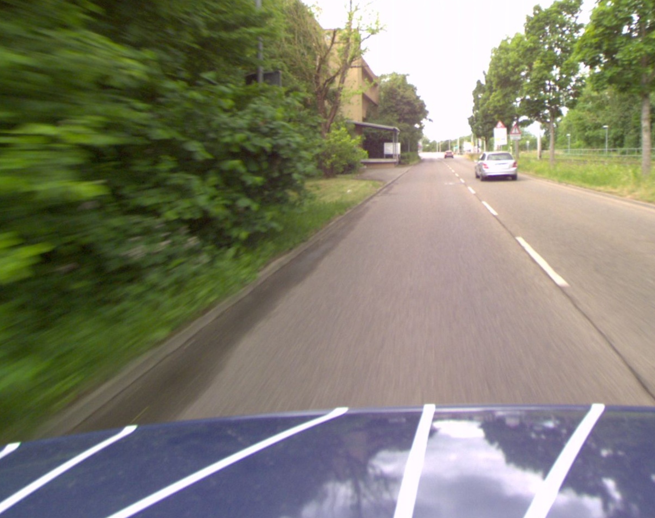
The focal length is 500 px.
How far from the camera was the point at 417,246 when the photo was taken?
28.8ft

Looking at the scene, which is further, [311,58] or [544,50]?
[544,50]

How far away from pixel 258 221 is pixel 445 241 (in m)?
3.43

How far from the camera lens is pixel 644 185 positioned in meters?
13.2

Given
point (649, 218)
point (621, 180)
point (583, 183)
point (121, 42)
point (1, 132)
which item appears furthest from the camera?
point (583, 183)

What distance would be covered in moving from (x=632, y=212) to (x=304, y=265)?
314 inches

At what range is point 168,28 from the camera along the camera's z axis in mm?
6895

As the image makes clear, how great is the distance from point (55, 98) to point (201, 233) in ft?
9.96

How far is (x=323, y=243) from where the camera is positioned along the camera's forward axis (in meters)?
9.59

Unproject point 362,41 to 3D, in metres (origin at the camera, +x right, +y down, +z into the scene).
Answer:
(1.63, -10.18, 22.37)

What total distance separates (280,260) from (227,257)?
881 mm

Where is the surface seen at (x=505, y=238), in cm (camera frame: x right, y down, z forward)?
(327, -33, 877)

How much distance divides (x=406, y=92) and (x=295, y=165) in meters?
60.3

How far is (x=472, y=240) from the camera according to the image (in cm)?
878

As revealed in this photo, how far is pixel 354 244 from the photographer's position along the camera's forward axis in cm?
936

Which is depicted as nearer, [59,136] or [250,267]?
[59,136]

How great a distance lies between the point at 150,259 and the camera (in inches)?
226

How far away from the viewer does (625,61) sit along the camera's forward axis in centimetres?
1202

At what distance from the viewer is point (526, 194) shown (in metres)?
16.1

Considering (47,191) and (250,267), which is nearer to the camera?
(47,191)

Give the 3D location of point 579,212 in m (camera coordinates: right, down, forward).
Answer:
(6.06, -1.01, 11.14)

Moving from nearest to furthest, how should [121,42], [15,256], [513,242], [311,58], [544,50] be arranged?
[15,256]
[121,42]
[513,242]
[311,58]
[544,50]

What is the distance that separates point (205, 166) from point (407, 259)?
127 inches
